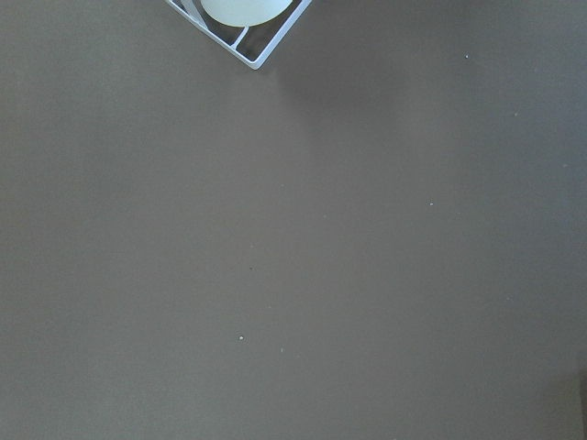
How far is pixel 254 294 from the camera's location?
0.380 metres

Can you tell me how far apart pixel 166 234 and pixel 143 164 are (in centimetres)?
6.8

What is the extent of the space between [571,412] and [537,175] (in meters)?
0.200

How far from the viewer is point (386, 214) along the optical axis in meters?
0.373

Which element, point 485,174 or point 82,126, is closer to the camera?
point 485,174

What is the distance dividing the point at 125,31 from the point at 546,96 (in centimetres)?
38.5

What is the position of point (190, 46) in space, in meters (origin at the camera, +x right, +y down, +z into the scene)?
(-0.096, -0.164, 0.396)

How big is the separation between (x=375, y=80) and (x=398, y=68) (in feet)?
0.074

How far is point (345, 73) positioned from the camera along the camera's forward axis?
382mm

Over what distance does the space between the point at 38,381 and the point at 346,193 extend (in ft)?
1.088

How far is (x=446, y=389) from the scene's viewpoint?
1.189 feet

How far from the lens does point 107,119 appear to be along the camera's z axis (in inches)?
15.75

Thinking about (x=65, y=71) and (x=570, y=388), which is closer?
(x=570, y=388)

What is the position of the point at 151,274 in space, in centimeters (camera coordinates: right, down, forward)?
(-13.0, 4.7, 38.9)

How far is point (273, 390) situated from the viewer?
375 mm

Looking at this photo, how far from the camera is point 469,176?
36.9 centimetres

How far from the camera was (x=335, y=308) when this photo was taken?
0.374m

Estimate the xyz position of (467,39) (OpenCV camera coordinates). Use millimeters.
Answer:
(152, -161, 374)

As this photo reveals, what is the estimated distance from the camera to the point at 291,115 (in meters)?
0.385

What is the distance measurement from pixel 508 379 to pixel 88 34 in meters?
0.491

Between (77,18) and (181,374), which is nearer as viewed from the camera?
(181,374)
